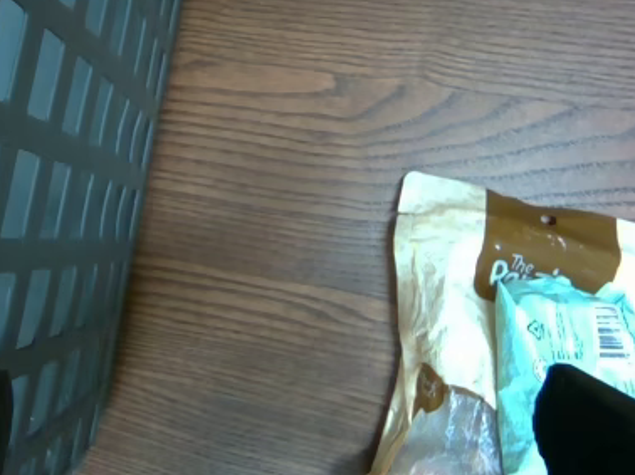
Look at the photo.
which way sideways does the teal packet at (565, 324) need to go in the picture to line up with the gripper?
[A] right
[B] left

[B]

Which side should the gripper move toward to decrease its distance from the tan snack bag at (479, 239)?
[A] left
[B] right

[B]

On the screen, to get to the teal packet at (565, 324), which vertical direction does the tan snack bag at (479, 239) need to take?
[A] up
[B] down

[B]

